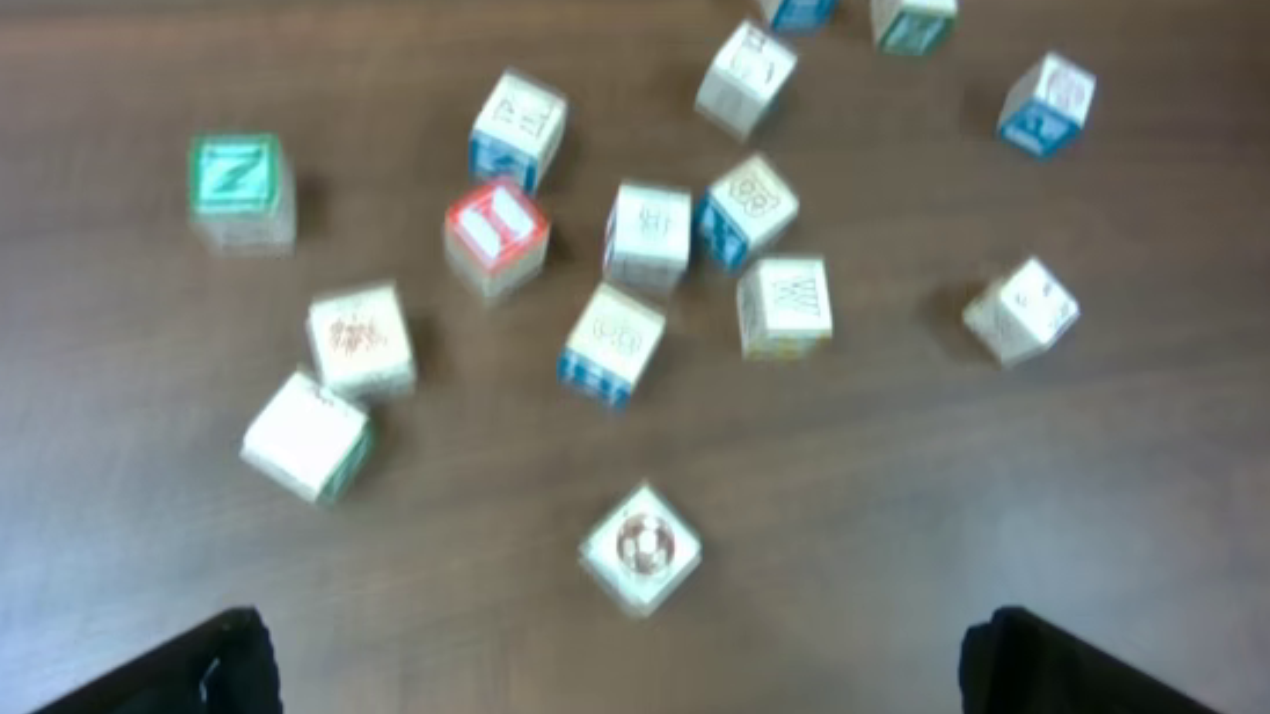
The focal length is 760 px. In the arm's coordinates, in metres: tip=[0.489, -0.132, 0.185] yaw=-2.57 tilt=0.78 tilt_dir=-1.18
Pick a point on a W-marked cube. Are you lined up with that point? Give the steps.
W-marked cube: pixel (617, 332)
Going straight down, the gripper lands at: (533, 630)
Offset right in the image: about 0.025 m
Offset up in the image: about 0.107 m
Image right, in the arm's axes = (cos(yaw), sin(yaw)) = (cos(-2.57), sin(-2.57)) = (-0.841, -0.541)
Image up, in the arm's axes = (-sin(yaw), cos(yaw)) = (0.541, -0.841)
Move = offset right * image right + offset up * image up = 0.025 * (-0.841, -0.541) + 0.107 * (0.541, -0.841) = (0.037, -0.104) m
New position = tip + move = (0.489, -0.132) + (0.037, -0.104) = (0.526, -0.236) m
Length of the move = sqrt(0.037^2 + (-0.104)^2) = 0.110 m
Lined up (within 0.02 m)? 0.110 >= 0.02, so no
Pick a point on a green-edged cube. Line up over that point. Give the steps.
Green-edged cube: pixel (916, 5)
Going straight down, the gripper lands at: (533, 630)
Offset right in the image: about 0.171 m
Offset up in the image: about 0.290 m
Image right, in the arm's axes = (cos(yaw), sin(yaw)) = (cos(-2.57), sin(-2.57)) = (-0.841, -0.541)
Image up, in the arm's axes = (-sin(yaw), cos(yaw)) = (0.541, -0.841)
Move = offset right * image right + offset up * image up = 0.171 * (-0.841, -0.541) + 0.290 * (0.541, -0.841) = (0.013, -0.336) m
New position = tip + move = (0.489, -0.132) + (0.013, -0.336) = (0.502, -0.468) m
Length of the move = sqrt(0.013^2 + (-0.336)^2) = 0.336 m
Lined up before the move (within 0.02 m)? 0.336 >= 0.02, so no
